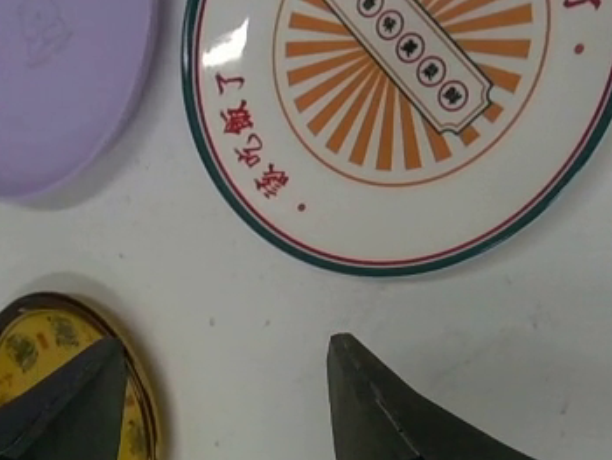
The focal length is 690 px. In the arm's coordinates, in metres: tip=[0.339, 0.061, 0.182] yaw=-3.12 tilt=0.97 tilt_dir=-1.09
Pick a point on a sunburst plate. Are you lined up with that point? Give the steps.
Sunburst plate: at (413, 63)
Spot straight below the gripper: (449, 292)
Offset right in the picture ≈ -0.006 m
Offset up in the picture ≈ 0.088 m
Picture right, in the arm's axes = (cos(yaw), sin(yaw)) = (cos(-3.12), sin(-3.12)) = (-1.000, -0.022)
Picture up, in the arm's axes = (-sin(yaw), cos(yaw)) = (0.022, -1.000)
Move = offset right × picture right + offset up × picture up = -0.006 × (-1.000, -0.022) + 0.088 × (0.022, -1.000) = (0.008, -0.088) m
New position = tip + move = (0.339, 0.061) + (0.008, -0.088) = (0.347, -0.027) m
Length of the move = √(0.008² + (-0.088)²) = 0.088 m
Lined up (within 0.02 m)? 0.088 ≥ 0.02, so no
